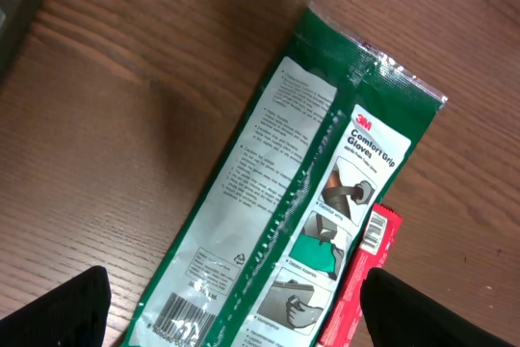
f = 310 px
Input: sideways offset the green glove package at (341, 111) vs gripper
Output: The left/right gap between the gripper fingers and the green glove package measures 8.5 centimetres to the right.
Input: From the wrist camera, does the red packet show up left or right of the gripper?
Output: To line up with the red packet, the gripper must shift right.
Input: How far away along the pointing direction is the green glove package from the gripper fingertips?
Output: The green glove package lies ahead of the gripper tips, along the gripper axis, by 17.1 centimetres.
Input: how far forward must the claw go to be level with the red packet
Output: Measured along the approach axis, the fingertips are short of the red packet by 14.5 centimetres.
